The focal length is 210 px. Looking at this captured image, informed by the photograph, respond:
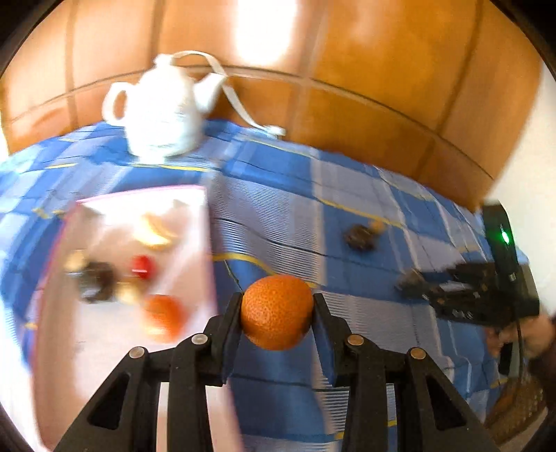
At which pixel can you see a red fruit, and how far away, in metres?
(142, 266), 0.170 metres

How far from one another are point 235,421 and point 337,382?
11.9 centimetres

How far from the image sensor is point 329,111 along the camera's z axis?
1.402 feet

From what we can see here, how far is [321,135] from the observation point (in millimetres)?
478

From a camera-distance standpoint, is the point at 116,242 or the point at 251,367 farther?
the point at 116,242

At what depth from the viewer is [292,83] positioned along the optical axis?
387mm

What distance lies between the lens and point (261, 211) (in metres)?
0.285

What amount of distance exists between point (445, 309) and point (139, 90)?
1.697 ft

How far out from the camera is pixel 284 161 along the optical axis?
390 millimetres

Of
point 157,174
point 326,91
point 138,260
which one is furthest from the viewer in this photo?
point 326,91

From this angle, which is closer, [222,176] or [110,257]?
[110,257]

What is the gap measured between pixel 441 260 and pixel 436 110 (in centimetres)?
39.7

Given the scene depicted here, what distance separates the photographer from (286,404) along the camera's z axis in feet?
0.443

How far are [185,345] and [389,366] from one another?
79mm

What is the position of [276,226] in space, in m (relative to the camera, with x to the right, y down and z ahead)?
(0.000, -0.020, 0.273)

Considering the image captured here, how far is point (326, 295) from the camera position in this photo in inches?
8.65

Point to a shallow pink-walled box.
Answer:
[195,223]

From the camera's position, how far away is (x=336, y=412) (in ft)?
0.438

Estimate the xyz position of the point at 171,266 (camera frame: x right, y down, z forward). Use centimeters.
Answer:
(-10.6, 2.5, 19.8)
